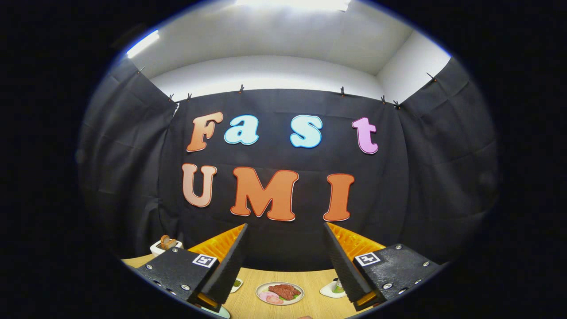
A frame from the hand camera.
Looking at this photo, what's the depth of the point at (342, 127)? Give it in cm. Tell me briefly. Around 80.6 cm.
Looking at this photo, what's the depth of the point at (380, 161)? Give it in cm. Tell me briefly. Around 76.1 cm.
Looking at this photo, what's the depth of the point at (389, 132)? Give it in cm. Tell me briefly. Around 79.4 cm.
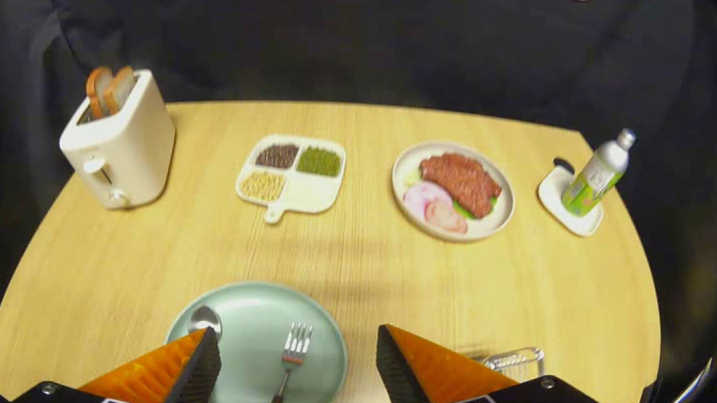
Looking at this photo, what's the depth of the point at (325, 363)? Give it in cm. Tell me briefly. Around 32.6 cm.
Looking at this photo, what's the depth of the point at (206, 15)? Give it in cm. Tell me briefly. Around 55.5 cm.
Looking at this photo, what's the depth of the point at (80, 299)? Give it in cm. Tell me briefly. Around 32.4 cm.
